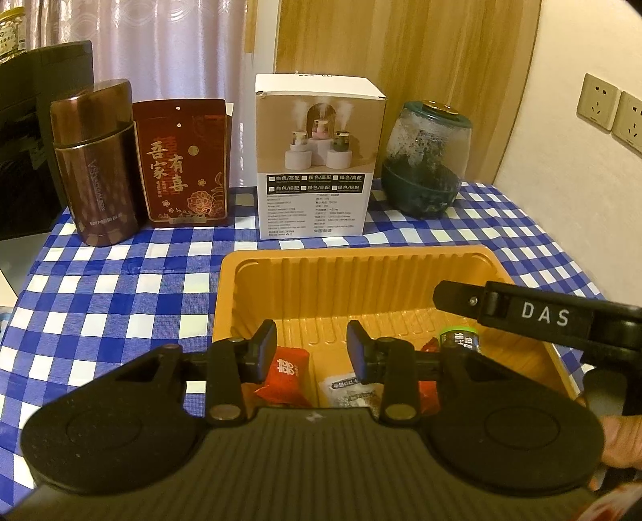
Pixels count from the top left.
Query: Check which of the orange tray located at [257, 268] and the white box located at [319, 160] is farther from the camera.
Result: white box
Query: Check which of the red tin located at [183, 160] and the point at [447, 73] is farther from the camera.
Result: point at [447, 73]
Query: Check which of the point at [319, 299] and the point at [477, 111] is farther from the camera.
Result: point at [477, 111]
